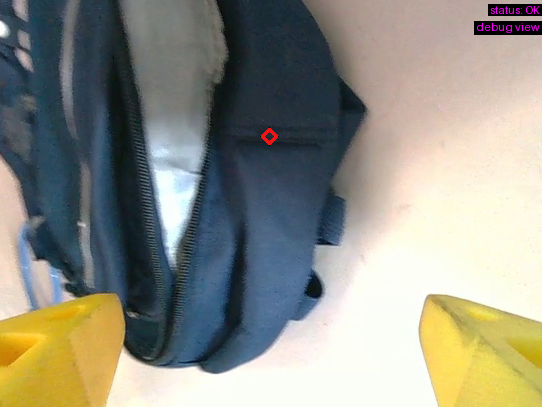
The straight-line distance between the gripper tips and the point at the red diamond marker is 0.093 meters.
